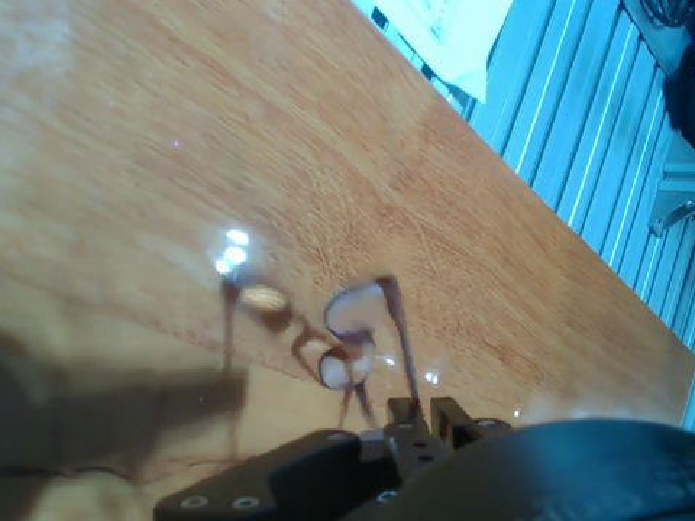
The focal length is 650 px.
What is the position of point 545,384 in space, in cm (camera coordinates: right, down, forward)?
(14.7, 9.3, 49.9)

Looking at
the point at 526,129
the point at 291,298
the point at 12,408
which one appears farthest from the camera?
the point at 526,129

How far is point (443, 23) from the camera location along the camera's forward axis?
1.144 feet

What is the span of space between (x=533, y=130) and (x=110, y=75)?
30.0 centimetres

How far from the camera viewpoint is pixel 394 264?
345mm

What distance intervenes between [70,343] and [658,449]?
0.188m

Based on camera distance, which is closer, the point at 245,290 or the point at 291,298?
the point at 245,290

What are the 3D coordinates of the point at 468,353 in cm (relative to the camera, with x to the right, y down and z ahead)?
(7.5, 5.8, 41.2)

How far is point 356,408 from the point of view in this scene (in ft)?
1.112

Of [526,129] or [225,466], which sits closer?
[225,466]

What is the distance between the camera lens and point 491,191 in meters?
0.406

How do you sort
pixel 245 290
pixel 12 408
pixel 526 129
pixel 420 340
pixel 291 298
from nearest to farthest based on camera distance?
pixel 12 408 < pixel 245 290 < pixel 291 298 < pixel 420 340 < pixel 526 129

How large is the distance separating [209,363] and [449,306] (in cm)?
17.1

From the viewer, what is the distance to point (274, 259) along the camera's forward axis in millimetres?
282

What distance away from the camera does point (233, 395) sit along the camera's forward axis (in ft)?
0.907

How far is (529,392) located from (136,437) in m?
0.318

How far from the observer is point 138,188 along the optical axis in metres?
0.230

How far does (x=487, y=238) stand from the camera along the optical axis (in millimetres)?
410

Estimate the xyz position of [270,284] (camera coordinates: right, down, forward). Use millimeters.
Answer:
(-34, 10, 283)

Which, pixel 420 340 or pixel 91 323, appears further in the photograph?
pixel 420 340

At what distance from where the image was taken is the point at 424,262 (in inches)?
14.38

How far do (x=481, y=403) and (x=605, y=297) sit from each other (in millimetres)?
193

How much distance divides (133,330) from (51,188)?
0.196 feet
